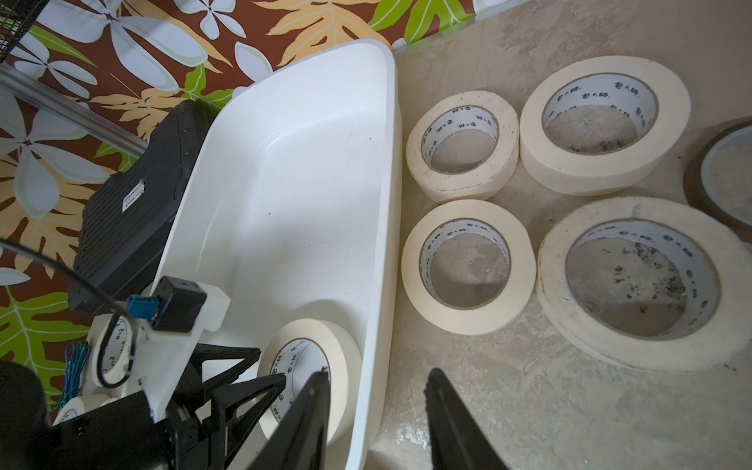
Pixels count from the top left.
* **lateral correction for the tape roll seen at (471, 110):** Right
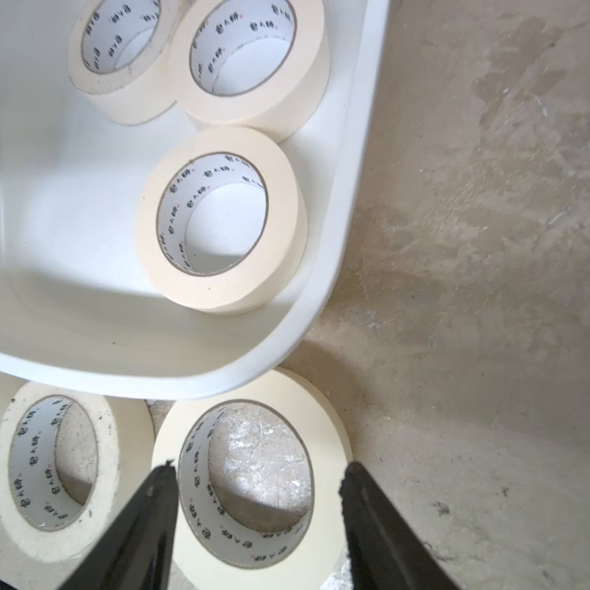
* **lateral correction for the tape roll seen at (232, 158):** Left
